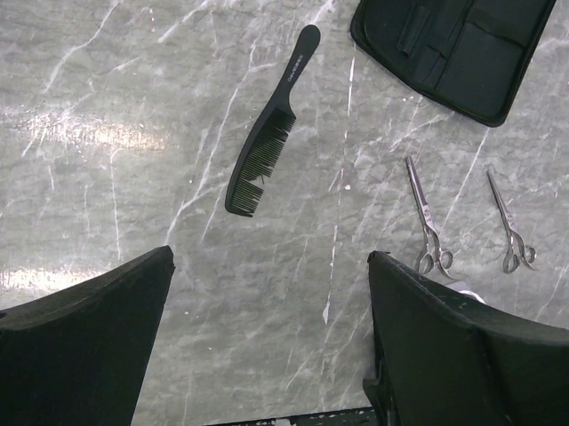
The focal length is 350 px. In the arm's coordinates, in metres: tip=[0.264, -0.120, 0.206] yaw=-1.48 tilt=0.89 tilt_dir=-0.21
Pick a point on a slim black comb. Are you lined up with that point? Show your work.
Slim black comb: at (265, 141)
Going straight down, the gripper lands at: (207, 225)
Error right in the picture ≈ 0.055 m
Error up in the picture ≈ 0.082 m
Picture right, in the arm's axes = (cos(yaw), sin(yaw)) = (cos(-1.48), sin(-1.48)) = (0.091, -0.996)
Picture up, in the arm's axes = (-sin(yaw), cos(yaw)) = (0.996, 0.091)
Move = error right · picture right + error up · picture up = 0.055 · (0.091, -0.996) + 0.082 · (0.996, 0.091) = (0.087, -0.047) m
Target = tip + move = (0.264, -0.120) + (0.087, -0.047) = (0.351, -0.167) m
Length of the move = √(0.087² + (-0.047)²) = 0.099 m
Lined up (within 0.02 m)? 0.099 ≥ 0.02, so no
